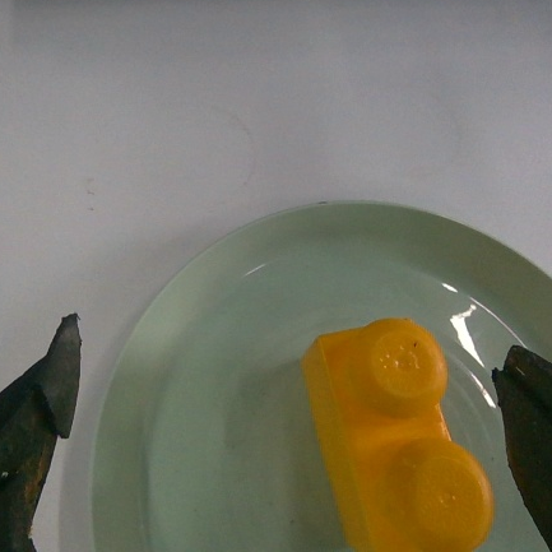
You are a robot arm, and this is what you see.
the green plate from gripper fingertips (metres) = 0.084
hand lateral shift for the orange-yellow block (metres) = right 0.033
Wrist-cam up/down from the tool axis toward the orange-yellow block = down
